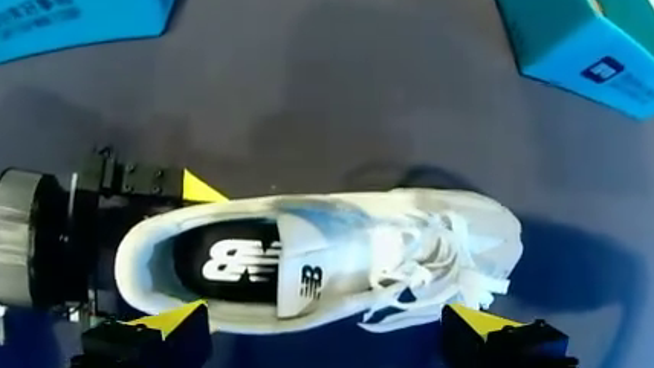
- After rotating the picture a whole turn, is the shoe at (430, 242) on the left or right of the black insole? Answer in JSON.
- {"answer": "right"}
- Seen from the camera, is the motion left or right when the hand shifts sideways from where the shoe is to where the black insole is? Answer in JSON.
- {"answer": "left"}
